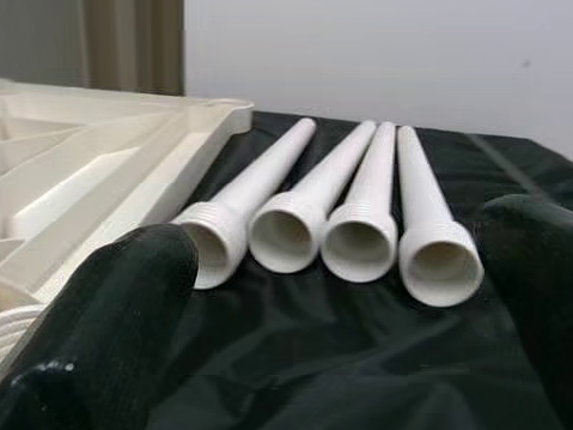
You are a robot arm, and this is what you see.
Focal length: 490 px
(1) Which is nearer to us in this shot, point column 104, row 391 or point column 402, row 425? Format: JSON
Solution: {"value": "point column 104, row 391"}
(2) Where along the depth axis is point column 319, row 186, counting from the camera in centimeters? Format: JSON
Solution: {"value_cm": 33.7}
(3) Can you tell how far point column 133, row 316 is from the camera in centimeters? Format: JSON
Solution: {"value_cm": 7.1}
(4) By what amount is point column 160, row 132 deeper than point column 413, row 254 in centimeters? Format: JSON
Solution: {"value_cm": 14.4}
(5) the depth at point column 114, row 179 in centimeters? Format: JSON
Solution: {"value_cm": 32.0}
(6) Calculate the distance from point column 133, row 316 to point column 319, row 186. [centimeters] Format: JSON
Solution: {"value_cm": 27.2}
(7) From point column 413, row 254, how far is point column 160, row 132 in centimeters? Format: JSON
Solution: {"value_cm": 25.1}
